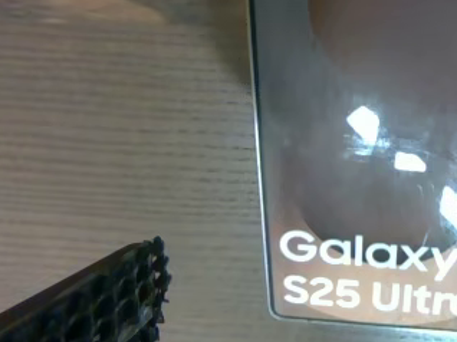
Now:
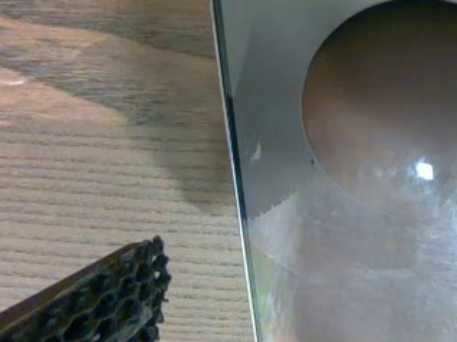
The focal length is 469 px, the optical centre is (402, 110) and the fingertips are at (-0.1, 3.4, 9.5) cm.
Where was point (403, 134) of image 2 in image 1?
[386, 22]
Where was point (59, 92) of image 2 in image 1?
out of view
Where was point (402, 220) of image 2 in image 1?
[385, 98]
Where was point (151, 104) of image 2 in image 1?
[186, 5]
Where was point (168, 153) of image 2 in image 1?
[198, 48]
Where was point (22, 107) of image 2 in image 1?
[76, 6]
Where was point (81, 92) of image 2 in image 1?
out of view
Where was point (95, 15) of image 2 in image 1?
out of view
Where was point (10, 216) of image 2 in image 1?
[57, 106]
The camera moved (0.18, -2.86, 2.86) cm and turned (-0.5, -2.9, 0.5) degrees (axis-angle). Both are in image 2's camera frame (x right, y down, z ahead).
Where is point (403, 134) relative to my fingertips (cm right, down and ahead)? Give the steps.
Match in image 1: (386, 22)
Lens distortion: small
Corrected for the turn = (386, 22) rotated by (0.5, 2.9, -0.5) degrees = (409, 18)
Shift in y = 18 − 134 = -116 px
Pixels from centre = 18 − 110 = -92 px
Depth = (focal length × move down − pixels from centre × move ahead) ÷ shift = (469 × (-2.86) − (-92) × 2.86) ÷ (-116) = (-1341.34 − (-263.12)) ÷ (-116) = -1078.22 ÷ (-116) = 9.3 cm
Right of the camera = (x − centre x) × depth ÷ focal length = (403 − 402) × 9.3 ÷ 469 = 0.0 cm
Down from the camera = (y − centre y) × depth ÷ focal length = (134 − 110) × 9.3 ÷ 469 = 0.5 cm
From the fingertips = (right, down, depth) − fingertips = (0.0, 0.5, 9.3) − (-0.1, 3.4, 9.5) = (0.1, -2.9, -0.2) cm
Between the fingers? no
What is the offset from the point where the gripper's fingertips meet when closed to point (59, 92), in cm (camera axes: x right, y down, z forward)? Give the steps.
Match in image 1: out of view, so can't triangulate
Depth by eye ≈ 10.3 cm
Right of the camera ≈ -7.7 cm
Down from the camera ≈ -0.4 cm
From the fingertips = (right, down, depth) − fingertips = (-7.7, -0.4, 10.3) − (-0.1, 3.4, 9.5) = (-7.6, -3.8, 0.8) cm
Between the fingers? no
